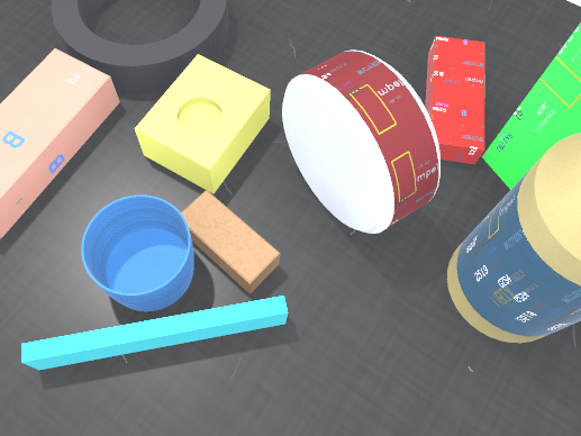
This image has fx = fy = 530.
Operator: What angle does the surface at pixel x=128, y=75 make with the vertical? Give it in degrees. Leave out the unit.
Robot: 0
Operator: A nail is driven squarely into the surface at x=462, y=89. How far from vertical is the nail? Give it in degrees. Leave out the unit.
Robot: 0
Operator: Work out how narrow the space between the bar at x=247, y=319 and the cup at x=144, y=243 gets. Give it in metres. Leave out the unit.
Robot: 0.008
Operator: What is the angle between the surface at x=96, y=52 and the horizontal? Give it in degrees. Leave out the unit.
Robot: 0
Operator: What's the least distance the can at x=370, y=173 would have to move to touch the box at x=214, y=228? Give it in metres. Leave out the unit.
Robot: 0.039
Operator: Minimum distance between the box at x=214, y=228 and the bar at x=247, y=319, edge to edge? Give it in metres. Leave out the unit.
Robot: 0.010
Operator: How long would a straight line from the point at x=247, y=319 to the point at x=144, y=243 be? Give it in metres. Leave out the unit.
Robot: 0.075
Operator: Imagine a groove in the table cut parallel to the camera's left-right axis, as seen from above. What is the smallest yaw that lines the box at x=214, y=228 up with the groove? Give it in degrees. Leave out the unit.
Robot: 42
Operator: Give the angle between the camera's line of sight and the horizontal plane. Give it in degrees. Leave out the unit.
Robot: 64
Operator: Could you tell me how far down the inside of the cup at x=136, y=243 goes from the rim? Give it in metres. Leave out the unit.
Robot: 0.033
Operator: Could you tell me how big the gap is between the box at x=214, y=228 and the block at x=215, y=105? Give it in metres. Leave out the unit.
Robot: 0.007
